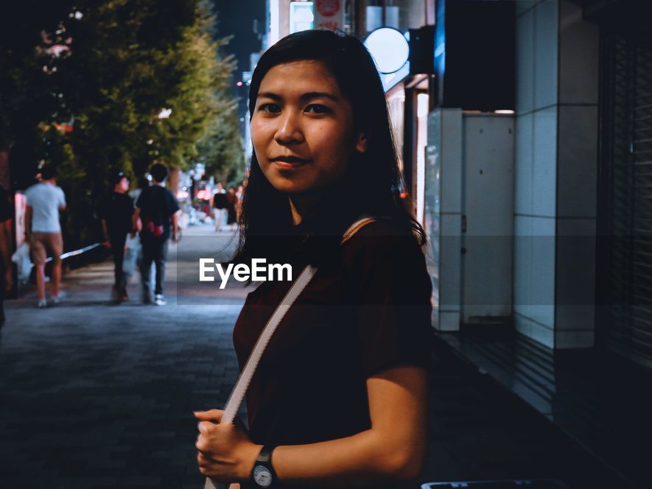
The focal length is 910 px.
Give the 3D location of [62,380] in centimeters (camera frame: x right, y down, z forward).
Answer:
(-238, 123, 818)

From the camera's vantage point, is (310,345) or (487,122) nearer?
(310,345)

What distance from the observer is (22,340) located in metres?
10.5

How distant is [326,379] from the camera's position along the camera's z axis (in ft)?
5.15

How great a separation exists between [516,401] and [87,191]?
2173 centimetres

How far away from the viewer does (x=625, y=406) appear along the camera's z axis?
6.86 metres

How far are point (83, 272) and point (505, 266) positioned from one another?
12304 mm

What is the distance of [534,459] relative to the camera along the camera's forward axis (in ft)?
19.2

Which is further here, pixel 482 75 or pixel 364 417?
pixel 482 75

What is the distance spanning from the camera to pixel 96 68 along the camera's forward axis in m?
21.3

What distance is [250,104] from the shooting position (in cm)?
188

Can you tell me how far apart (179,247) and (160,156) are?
499cm

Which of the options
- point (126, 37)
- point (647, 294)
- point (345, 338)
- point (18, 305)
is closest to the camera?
point (345, 338)

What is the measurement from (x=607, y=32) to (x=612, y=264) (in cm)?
224

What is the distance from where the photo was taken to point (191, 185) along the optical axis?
73.4 meters

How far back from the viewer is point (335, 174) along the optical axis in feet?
5.39

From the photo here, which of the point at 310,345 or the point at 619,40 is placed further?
the point at 619,40

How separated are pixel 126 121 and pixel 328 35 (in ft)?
88.9

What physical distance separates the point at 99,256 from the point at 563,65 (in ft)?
61.9

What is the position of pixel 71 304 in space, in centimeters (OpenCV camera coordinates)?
(-394, 93, 1406)

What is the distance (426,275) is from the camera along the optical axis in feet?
5.21

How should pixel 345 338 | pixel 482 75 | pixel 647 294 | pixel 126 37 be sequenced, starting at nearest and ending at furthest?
pixel 345 338 → pixel 647 294 → pixel 482 75 → pixel 126 37

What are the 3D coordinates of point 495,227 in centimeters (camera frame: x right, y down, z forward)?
(211, -21, 1141)
